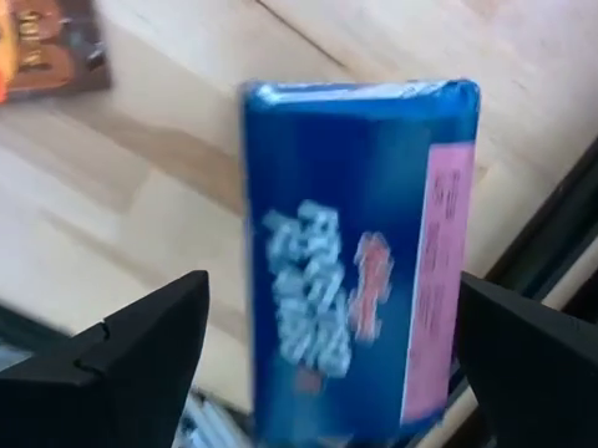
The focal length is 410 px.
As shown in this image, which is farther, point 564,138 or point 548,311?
point 564,138

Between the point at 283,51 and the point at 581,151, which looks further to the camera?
the point at 581,151

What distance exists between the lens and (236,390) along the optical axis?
223 mm

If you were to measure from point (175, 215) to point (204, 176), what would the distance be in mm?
24

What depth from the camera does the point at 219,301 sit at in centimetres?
20.5

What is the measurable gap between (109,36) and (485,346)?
0.173m

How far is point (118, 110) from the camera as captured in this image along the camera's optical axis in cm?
17.1

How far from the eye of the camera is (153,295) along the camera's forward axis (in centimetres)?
8.5

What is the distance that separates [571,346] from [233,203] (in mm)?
148

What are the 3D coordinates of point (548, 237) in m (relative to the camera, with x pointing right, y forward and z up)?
(0.121, 0.197, -0.006)

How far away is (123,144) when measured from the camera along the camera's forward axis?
0.176 metres

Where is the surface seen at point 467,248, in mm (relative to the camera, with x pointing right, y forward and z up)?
(88, 211, -13)

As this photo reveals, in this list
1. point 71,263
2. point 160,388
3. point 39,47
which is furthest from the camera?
point 71,263

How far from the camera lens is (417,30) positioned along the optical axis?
0.175 m

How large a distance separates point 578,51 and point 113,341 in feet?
0.726

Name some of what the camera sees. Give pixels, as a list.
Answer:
- blue packet [354, 249]

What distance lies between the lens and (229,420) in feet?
0.695

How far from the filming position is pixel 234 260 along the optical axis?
0.652 feet
